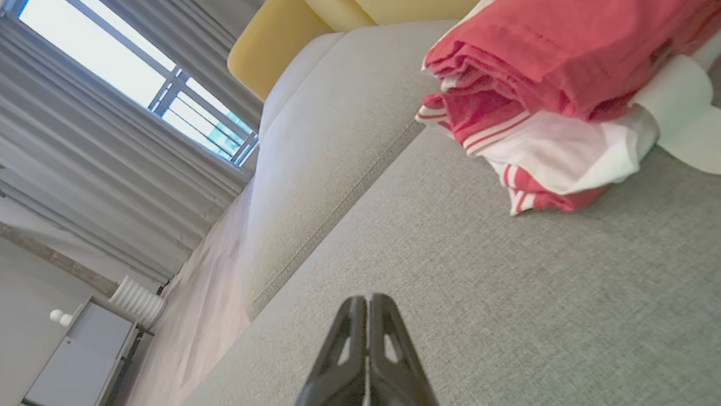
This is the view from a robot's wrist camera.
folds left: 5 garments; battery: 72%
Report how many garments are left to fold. There are 5 garments left to fold.
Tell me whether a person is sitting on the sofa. No, nobody is.
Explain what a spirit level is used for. A spirit level is used to check whether a surface is perfectly horizontal or vertical.
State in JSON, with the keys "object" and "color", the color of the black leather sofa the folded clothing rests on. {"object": "sofa", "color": "grey, not black, and it looks like woven fabric rather than leather"}
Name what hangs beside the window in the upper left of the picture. It is a long grey curtain.
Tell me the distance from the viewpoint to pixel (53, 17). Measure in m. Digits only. 3.38
